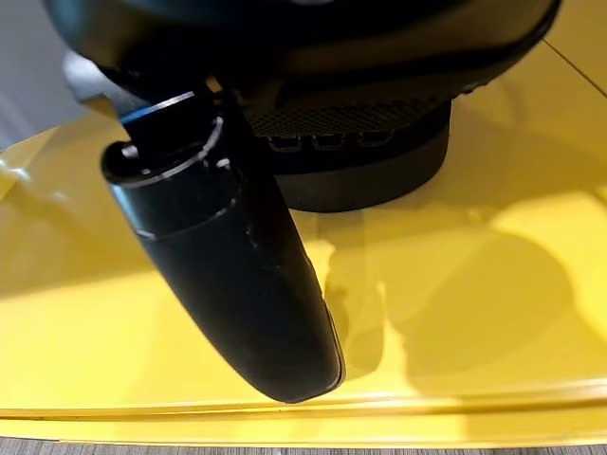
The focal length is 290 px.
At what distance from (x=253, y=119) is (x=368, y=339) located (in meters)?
0.098

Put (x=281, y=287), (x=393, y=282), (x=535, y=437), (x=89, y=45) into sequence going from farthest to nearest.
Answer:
(x=393, y=282), (x=535, y=437), (x=281, y=287), (x=89, y=45)

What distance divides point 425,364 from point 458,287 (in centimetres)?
3.6

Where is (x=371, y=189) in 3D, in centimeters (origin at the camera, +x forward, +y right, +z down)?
(14.8, 3.5, -2.5)

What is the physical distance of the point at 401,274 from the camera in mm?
132

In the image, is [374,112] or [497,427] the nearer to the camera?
[374,112]

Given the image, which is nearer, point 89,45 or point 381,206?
point 89,45

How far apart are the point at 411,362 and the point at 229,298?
3.46 inches

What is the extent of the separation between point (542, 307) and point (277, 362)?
109mm

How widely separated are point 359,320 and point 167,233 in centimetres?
9.7

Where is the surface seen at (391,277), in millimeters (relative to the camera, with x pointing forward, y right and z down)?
(133, 41, 19)

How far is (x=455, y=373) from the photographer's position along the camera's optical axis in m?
0.109

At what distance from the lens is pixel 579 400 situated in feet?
0.322

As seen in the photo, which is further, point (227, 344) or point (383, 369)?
point (383, 369)

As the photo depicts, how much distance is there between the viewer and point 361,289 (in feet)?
0.439

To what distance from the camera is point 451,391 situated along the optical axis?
0.351ft

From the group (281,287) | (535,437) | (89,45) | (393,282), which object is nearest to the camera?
(89,45)

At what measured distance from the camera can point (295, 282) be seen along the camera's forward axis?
0.214 ft

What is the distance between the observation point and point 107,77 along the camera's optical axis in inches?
1.86

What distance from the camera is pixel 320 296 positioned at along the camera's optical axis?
74 millimetres

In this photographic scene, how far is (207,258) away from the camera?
0.053 m

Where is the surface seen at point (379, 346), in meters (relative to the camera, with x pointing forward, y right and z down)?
(0.118, 0.032, 0.045)
